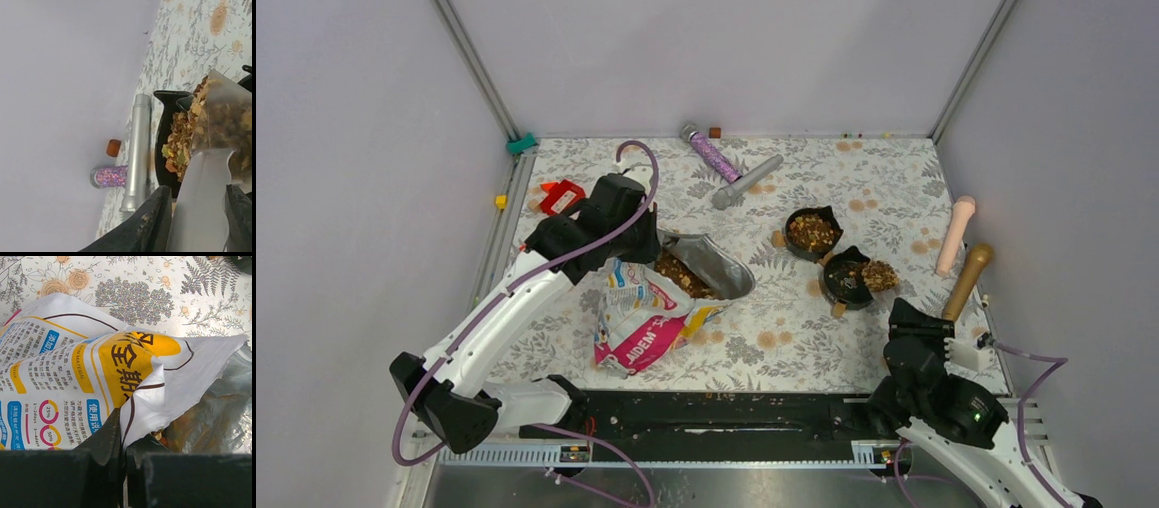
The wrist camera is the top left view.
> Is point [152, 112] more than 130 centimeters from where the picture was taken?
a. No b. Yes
a
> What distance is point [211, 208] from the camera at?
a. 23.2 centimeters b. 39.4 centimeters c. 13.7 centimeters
c
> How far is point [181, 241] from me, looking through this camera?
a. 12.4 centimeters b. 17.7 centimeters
a
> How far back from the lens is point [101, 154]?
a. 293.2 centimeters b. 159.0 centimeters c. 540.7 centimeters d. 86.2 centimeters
d
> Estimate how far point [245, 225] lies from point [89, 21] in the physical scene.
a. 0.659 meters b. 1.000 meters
a
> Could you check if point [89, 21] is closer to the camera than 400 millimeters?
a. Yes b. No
b
